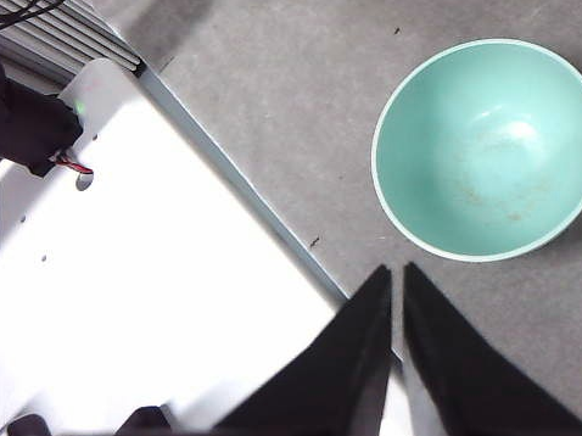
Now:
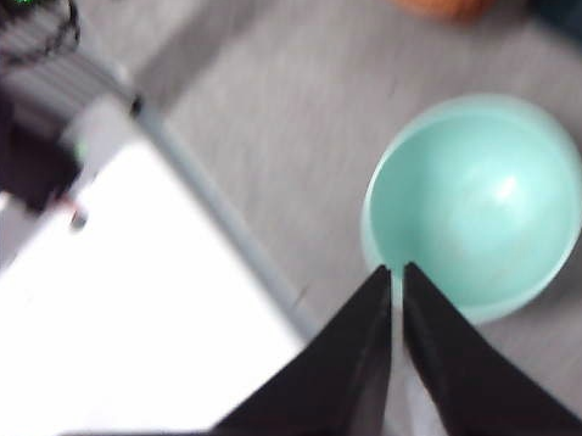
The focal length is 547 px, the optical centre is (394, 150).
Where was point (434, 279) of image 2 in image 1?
[449, 223]
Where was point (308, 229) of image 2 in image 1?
[316, 180]
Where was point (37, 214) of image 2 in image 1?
[35, 179]
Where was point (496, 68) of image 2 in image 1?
[506, 3]
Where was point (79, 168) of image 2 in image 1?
[76, 130]
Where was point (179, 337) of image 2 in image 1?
[189, 295]
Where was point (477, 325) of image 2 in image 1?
[496, 269]
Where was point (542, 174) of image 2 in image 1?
[560, 110]
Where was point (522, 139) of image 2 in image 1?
[538, 73]
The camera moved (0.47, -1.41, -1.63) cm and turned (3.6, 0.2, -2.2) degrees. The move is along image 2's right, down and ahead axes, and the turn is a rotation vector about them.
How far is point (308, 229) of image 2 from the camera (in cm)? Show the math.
Same point in image 1: (316, 180)
Lens distortion: small
Without the rotation = (316, 180) rotated by (-3.6, -0.2, 2.2) degrees = (312, 212)
Parallax in y = 212 − 229 = -17 px
Pixels from centre = 212 − 150 = 62 px
Depth = (focal length × move down − pixels from centre × move ahead) ÷ parallax = (547 × (-1.41) − 62 × (-1.63)) ÷ (-17) = (-771.27 − (-101.06)) ÷ (-17) = -670.21 ÷ (-17) = 39.4 cm
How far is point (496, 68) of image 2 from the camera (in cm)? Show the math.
Same point in image 1: (506, 3)
Lens distortion: small
Without the rotation = (506, 3) rotated by (-3.6, -0.2, 2.2) degrees = (507, 44)
Parallax in y = 44 − 68 = -24 px
Pixels from centre = 44 − 150 = -106 px
Depth = (focal length × move down − pixels from centre × move ahead) ÷ parallax = (547 × (-1.41) − (-106) × (-1.63)) ÷ (-24) = (-771.27 − 172.78) ÷ (-24) = -944.05 ÷ (-24) = 39.3 cm
